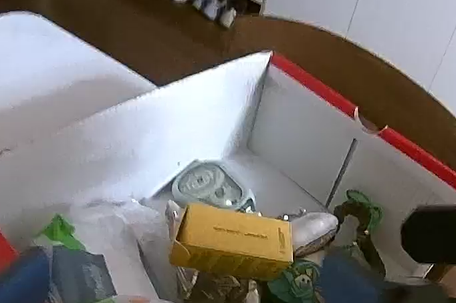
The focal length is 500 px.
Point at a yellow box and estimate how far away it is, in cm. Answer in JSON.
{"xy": [219, 242], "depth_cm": 29.8}
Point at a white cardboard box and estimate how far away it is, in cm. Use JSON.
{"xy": [293, 139], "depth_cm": 44.0}
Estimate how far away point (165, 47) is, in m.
2.183
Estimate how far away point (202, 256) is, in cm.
30.1
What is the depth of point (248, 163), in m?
0.472
